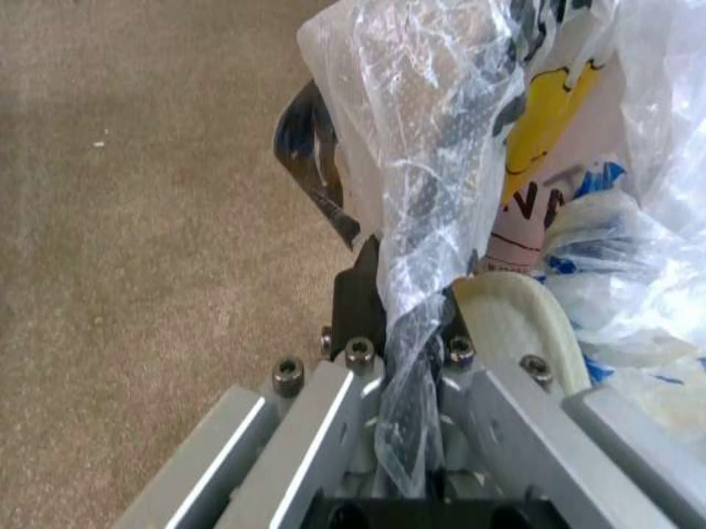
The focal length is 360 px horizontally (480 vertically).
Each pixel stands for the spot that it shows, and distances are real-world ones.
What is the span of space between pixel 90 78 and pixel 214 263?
33.2 centimetres

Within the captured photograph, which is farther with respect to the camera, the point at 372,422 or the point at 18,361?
the point at 18,361

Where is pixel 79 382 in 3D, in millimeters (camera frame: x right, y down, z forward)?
(-248, 79, 322)

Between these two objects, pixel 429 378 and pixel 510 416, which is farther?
pixel 429 378

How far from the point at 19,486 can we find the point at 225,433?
32.7 centimetres

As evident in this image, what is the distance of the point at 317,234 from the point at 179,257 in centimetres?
15.9

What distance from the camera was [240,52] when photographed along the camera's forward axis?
623mm

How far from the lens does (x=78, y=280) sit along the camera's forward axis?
1.214 feet

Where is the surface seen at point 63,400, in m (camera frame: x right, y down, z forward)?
(-0.254, 0.089, 0.313)

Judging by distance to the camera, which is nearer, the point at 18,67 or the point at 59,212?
the point at 59,212

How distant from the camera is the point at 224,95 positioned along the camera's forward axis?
560mm

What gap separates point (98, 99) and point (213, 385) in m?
0.390

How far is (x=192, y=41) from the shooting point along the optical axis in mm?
616

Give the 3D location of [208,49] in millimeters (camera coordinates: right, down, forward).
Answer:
(-246, -278, 611)

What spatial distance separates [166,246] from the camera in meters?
0.407

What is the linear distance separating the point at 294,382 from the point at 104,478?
0.293 metres

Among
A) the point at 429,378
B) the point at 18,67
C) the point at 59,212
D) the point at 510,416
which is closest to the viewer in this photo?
the point at 510,416

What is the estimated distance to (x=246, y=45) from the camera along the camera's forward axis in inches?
25.05

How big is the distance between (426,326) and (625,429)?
0.045 metres

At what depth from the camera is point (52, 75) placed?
1.698ft

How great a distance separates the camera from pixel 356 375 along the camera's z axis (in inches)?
3.39

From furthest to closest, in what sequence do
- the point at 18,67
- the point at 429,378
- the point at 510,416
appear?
the point at 18,67
the point at 429,378
the point at 510,416

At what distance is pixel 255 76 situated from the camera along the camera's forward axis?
0.597 m
